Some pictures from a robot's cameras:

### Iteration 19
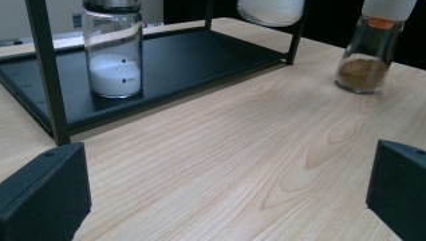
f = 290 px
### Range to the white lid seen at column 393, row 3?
About 38.2 centimeters.

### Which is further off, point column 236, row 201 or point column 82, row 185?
Point column 236, row 201.

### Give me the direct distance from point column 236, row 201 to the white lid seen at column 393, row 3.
About 33.2 centimeters.


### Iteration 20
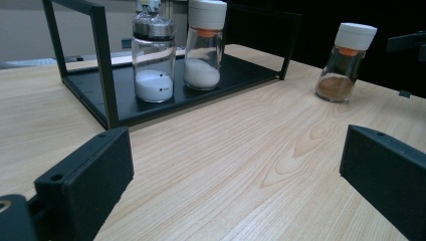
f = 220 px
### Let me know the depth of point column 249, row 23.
About 113.7 centimeters.

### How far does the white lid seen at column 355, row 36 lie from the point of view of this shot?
About 37.2 centimeters.

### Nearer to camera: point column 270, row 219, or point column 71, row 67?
Point column 270, row 219.


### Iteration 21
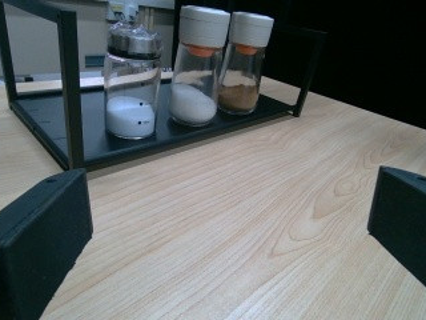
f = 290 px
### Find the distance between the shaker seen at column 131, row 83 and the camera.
About 31.0 centimeters.

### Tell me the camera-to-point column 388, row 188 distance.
About 9.1 centimeters.

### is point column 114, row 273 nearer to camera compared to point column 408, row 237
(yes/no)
No.

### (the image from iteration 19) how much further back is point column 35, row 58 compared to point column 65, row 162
About 32.7 centimeters.

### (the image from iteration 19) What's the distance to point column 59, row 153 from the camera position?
About 7.8 centimeters.

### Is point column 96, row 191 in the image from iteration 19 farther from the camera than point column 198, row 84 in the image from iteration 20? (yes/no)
No.

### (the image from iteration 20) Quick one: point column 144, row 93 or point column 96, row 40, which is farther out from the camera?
Point column 144, row 93.

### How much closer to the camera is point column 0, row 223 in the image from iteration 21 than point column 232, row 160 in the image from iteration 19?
21.9 centimeters.

